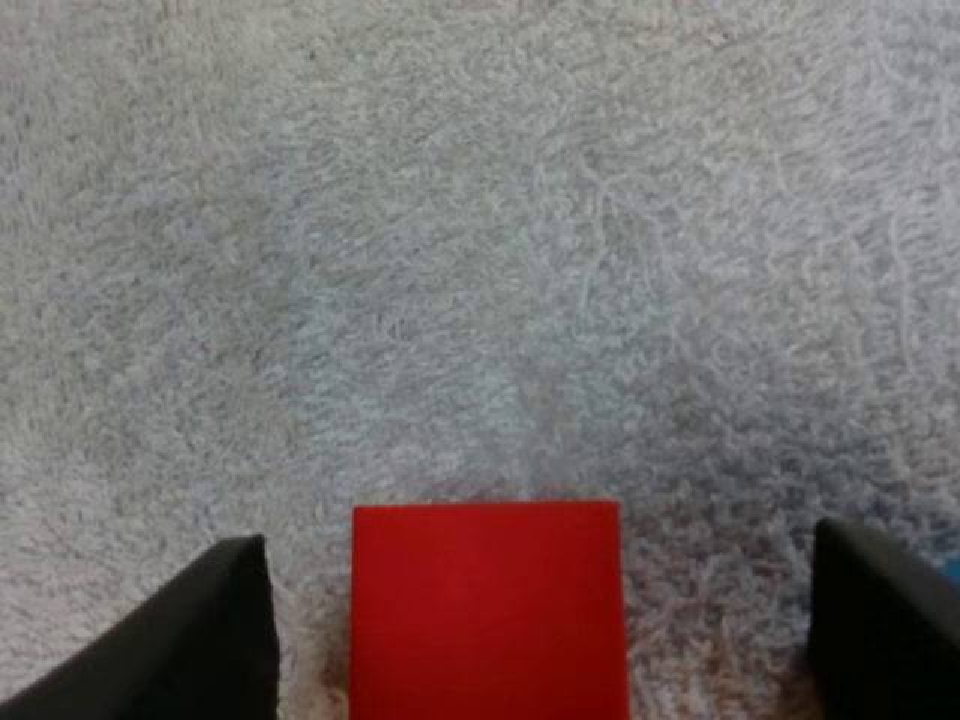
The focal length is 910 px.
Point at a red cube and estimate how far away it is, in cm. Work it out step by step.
Location: (488, 606)
Edge pixels: (353, 610), (621, 610)
Apparent span = 621 - 353 = 268 px
Real span ~ 3.6 cm
Depth = focal length * real span / apparent span = 910 * 3.6 / 268 = 12.2 cm
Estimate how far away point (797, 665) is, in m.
0.155
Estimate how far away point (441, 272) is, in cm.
17.4
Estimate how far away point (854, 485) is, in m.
0.162
